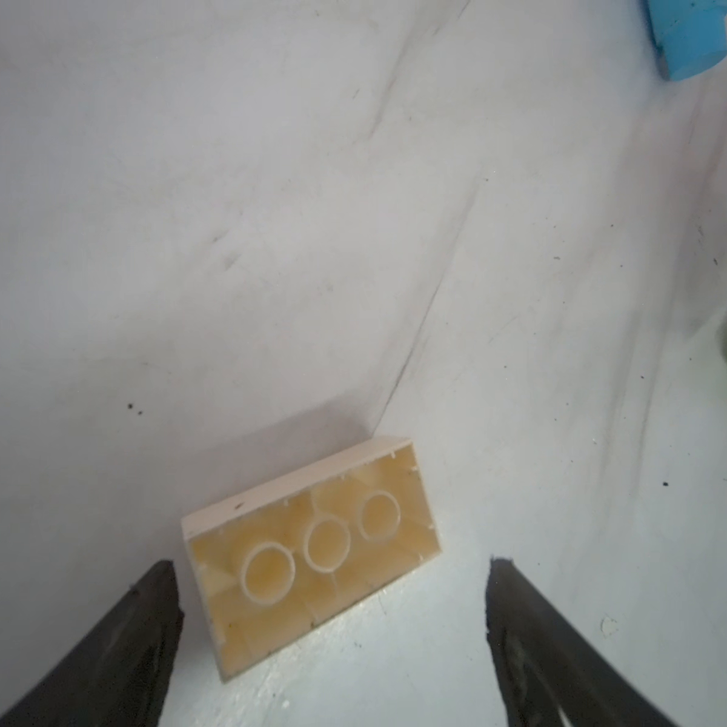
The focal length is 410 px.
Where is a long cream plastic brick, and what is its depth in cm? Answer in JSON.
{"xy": [305, 543], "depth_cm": 10.0}
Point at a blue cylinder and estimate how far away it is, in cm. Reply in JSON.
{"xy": [689, 28], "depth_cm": 21.7}
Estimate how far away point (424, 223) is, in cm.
15.4
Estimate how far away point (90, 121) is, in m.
0.113
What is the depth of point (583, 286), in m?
0.185
